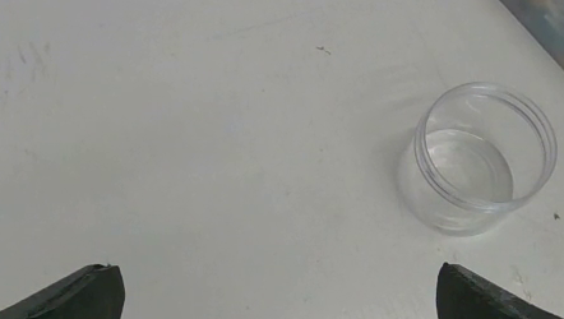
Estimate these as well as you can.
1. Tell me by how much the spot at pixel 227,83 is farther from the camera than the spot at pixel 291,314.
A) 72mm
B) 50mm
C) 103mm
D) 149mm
A) 72mm
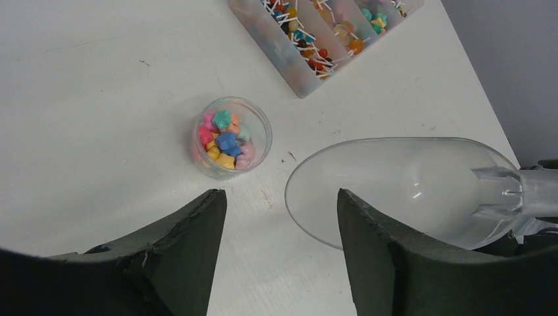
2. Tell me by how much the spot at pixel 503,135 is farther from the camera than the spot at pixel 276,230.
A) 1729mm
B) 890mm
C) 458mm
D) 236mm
D) 236mm
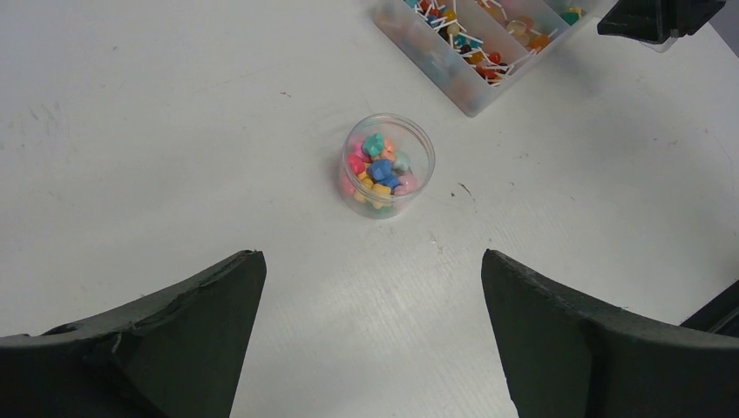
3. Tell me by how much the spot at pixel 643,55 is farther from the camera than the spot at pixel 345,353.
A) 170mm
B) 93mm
A) 170mm
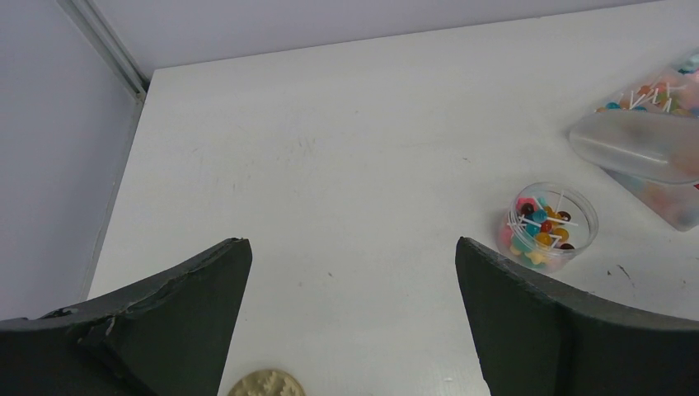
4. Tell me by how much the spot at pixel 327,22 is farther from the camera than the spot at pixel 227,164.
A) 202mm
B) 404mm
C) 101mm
C) 101mm
